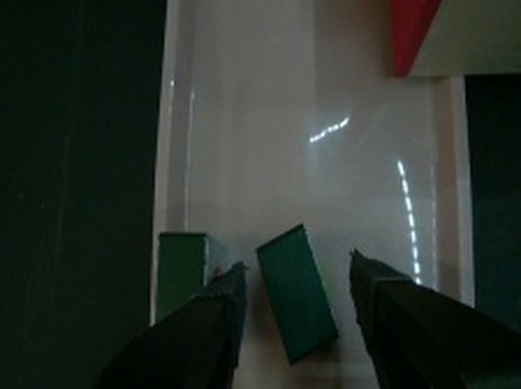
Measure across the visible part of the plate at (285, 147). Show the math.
True size ~ 14.8 cm
Edge pixels: (153, 226), (468, 226)
Apparent size = 468 - 153 = 315 px
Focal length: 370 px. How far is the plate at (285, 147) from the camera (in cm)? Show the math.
Depth = focal length * true size / apparent size = 370 * 14.8 / 315 = 17.4 cm
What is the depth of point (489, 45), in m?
0.15
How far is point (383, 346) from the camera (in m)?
0.12
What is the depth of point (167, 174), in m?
0.18
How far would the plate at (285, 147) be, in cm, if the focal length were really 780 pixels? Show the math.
Depth = focal length * true size / apparent size = 780 * 14.8 / 315 = 36.6 cm
